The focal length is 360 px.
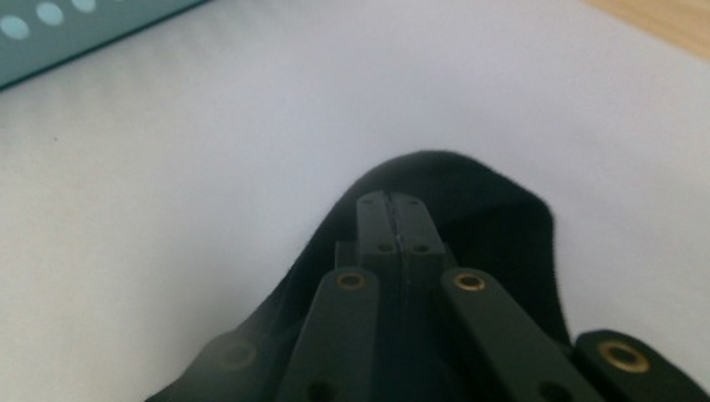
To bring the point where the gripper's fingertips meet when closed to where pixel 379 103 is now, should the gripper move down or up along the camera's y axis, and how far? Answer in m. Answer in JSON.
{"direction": "up", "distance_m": 0.052}

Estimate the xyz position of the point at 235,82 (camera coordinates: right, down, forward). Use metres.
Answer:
(-0.056, -0.056, 0.170)

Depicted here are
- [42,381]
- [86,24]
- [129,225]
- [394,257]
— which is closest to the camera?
[394,257]

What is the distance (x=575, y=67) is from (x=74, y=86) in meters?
0.238

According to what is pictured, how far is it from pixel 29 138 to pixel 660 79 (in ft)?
0.933

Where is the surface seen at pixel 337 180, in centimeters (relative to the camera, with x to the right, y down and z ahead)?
(-0.6, -0.8, 14.3)

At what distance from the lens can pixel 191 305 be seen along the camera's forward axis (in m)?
0.120

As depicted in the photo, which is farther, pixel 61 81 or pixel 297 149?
pixel 61 81

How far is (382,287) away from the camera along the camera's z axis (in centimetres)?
8.1

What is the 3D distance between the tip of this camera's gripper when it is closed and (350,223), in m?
0.010

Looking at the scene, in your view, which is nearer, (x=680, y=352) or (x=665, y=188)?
(x=680, y=352)

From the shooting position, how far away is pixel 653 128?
0.502 feet

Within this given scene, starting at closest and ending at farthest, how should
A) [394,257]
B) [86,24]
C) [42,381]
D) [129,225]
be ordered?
[394,257]
[42,381]
[129,225]
[86,24]

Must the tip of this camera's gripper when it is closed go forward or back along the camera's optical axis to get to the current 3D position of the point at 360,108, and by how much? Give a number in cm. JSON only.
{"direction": "forward", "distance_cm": 4.9}

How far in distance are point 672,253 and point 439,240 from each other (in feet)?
0.325

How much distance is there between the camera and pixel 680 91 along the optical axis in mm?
163

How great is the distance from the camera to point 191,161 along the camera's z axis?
0.149 m

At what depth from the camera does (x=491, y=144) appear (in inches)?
5.93

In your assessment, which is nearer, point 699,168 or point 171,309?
point 171,309

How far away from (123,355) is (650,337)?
0.542 feet

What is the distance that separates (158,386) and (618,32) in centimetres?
25.2

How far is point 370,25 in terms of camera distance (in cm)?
19.0

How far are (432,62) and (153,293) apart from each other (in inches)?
6.07

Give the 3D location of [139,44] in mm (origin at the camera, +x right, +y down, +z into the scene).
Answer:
(-110, -81, 185)

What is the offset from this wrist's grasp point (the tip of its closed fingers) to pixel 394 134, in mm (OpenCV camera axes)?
(8, -36, 41)

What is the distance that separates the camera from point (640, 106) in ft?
0.522

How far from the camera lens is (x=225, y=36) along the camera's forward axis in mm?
188
